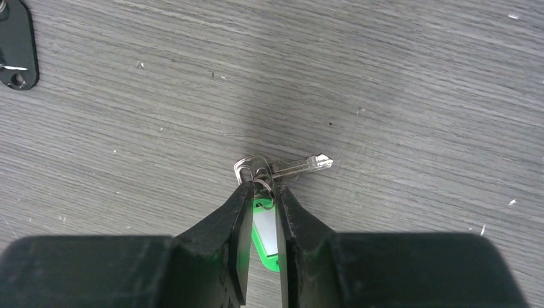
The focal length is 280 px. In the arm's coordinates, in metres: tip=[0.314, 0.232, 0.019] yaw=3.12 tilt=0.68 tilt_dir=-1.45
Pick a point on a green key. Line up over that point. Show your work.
Green key: pixel (300, 167)
Going straight down, the gripper lands at: (263, 189)
Offset right in the picture ≈ 0.020 m
Offset up in the picture ≈ 0.011 m
Picture right, in the arm's axes = (cos(yaw), sin(yaw)) = (cos(3.12), sin(3.12)) = (-1.000, 0.022)
Picture up, in the arm's axes = (-sin(yaw), cos(yaw)) = (-0.022, -1.000)
Move = offset right × picture right + offset up × picture up = 0.020 × (-1.000, 0.022) + 0.011 × (-0.022, -1.000) = (-0.020, -0.011) m
Target = tip + move = (0.314, 0.232) + (-0.020, -0.011) = (0.294, 0.221) m
Length of the move = √((-0.020)² + (-0.011)²) = 0.023 m
Lined up to begin with (within 0.02 m)? 0.023 ≥ 0.02, so no
